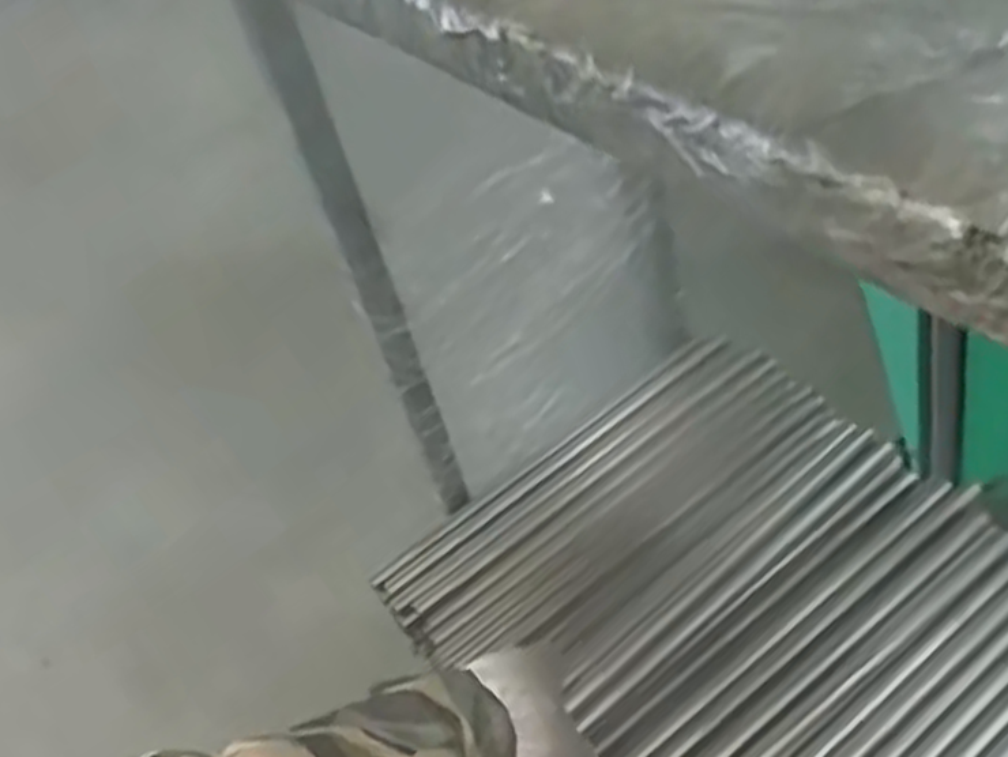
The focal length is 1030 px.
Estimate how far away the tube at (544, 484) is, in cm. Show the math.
Edge pixels: (383, 597), (727, 344)
Real size ≈ 34.6 cm
Size in the image = sqrt((727 - 383)^2 + (597 - 344)^2) = 427 px
Depth = focal length * real size / size in the image = 1030 * 34.6 / 427 = 83.5 cm
